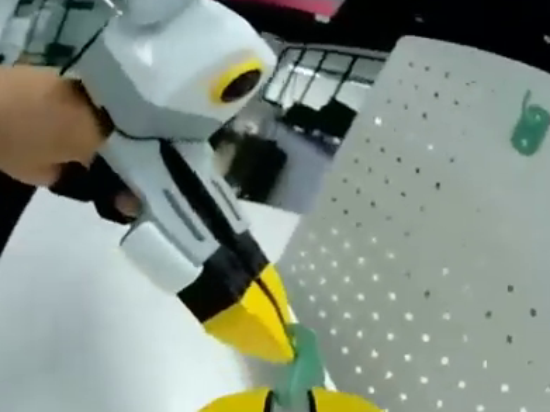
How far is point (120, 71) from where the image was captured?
0.095 m

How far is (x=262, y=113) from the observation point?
13.467 feet

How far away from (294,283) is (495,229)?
0.814 ft

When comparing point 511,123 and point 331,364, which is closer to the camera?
point 511,123

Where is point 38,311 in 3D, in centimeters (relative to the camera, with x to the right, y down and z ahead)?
(-22.1, 8.5, 19.8)

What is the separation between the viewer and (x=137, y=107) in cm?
10.0

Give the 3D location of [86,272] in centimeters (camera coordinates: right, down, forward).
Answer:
(-20.6, 6.4, 27.2)

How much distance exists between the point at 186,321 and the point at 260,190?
238.1 cm

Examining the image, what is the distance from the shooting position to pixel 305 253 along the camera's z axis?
35.9cm

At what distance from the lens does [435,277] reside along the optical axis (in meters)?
0.212

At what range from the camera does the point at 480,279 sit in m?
0.179

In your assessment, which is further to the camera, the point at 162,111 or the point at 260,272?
the point at 260,272

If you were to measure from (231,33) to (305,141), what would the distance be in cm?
249.1

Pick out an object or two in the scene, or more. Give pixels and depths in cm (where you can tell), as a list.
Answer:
- pegboard plate (511, 325): 14.7 cm
- white table (86, 381): 16.9 cm
- green hook (301, 360)

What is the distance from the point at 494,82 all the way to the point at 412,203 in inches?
5.51

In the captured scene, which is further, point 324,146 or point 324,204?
point 324,146

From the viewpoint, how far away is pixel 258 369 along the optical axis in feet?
0.863

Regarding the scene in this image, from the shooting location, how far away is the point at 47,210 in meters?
0.321
